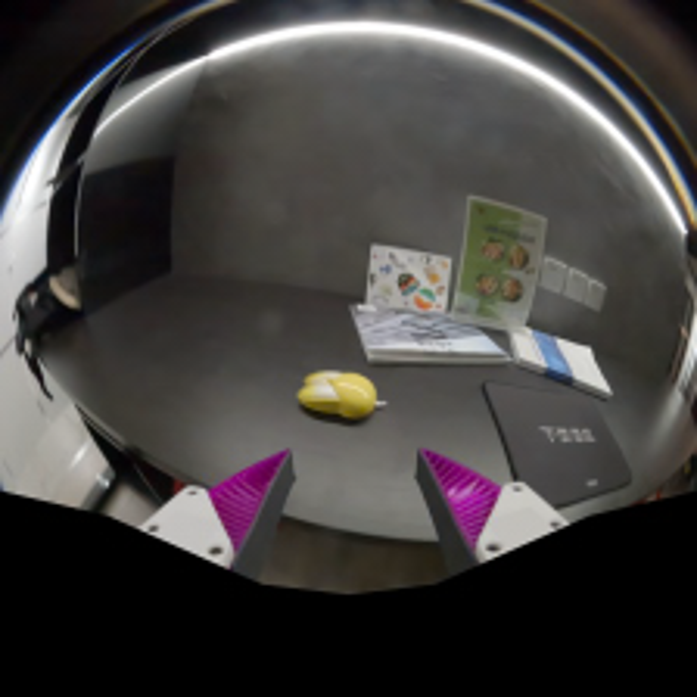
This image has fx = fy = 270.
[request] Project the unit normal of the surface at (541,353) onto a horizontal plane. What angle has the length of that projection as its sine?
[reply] 2 deg.
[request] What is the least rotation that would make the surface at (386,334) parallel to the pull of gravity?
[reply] 89 deg.
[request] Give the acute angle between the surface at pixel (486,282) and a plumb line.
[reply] 1 deg.
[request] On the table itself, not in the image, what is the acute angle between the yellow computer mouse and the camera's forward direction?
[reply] 86 deg.
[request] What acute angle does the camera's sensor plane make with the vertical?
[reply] 30 deg.
